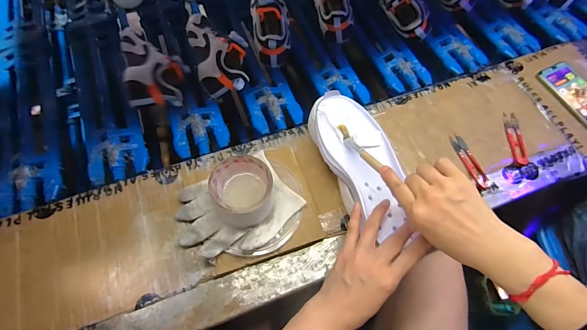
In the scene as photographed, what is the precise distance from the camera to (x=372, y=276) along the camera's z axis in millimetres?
345

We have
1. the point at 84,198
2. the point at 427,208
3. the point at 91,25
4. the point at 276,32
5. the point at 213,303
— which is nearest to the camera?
the point at 427,208

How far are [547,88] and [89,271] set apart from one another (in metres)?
0.81

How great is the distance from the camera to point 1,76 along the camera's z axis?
60.9 centimetres

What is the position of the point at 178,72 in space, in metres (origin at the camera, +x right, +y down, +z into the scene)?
(-0.211, -0.170, 0.575)

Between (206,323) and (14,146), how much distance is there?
0.47 metres

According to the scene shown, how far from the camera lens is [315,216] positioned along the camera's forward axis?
1.488 ft

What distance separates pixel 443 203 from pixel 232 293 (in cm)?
28.5

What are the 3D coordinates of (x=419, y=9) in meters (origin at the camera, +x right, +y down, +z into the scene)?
(0.260, -0.321, 0.650)

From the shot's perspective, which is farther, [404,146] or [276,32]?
[276,32]

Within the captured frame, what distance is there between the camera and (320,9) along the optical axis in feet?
2.11

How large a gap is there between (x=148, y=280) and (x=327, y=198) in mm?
270

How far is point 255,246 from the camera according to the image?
41.5 cm

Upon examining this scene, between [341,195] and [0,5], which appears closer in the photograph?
[341,195]

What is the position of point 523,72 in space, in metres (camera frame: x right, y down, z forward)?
(0.438, -0.177, 0.599)

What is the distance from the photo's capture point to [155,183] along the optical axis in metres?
0.47

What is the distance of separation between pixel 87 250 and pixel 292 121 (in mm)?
378

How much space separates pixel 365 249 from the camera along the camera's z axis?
366mm

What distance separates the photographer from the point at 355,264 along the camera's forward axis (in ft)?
1.16

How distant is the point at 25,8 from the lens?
0.69 meters

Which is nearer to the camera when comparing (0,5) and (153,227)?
(153,227)

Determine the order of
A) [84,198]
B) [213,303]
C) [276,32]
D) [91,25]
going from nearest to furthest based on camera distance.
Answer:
[213,303]
[84,198]
[276,32]
[91,25]

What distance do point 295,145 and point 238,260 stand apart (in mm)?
197
